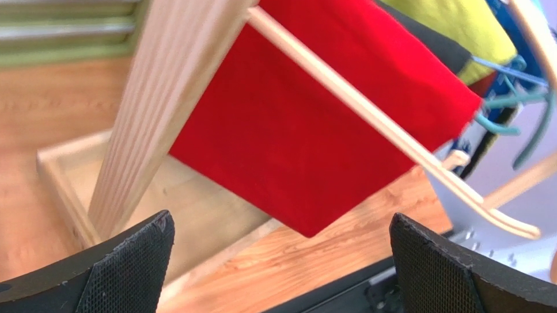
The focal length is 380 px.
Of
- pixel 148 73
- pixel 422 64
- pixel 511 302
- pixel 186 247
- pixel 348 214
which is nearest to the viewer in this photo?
pixel 511 302

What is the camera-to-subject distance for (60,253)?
0.467m

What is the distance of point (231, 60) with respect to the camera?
35.8 cm

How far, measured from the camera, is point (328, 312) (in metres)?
0.611

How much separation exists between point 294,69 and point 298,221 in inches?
7.87

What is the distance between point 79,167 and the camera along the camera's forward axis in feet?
1.708

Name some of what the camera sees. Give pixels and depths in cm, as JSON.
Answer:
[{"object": "rack", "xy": [253, 233], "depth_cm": 55.4}]

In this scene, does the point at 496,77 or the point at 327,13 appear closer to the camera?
the point at 327,13

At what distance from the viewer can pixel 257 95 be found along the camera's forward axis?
37.1cm

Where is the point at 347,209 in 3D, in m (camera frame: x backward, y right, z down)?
(-0.411, 0.076, 0.059)

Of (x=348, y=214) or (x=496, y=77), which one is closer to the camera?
(x=496, y=77)

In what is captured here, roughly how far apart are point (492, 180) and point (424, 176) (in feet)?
0.514

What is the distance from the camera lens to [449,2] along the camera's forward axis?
17.01 inches

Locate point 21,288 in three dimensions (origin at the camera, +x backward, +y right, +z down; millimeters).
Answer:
(-75, -52, 27)

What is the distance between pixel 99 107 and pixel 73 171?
121 millimetres

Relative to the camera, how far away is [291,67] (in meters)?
0.336

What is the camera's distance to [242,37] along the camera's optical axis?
339 mm

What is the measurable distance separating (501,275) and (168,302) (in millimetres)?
492
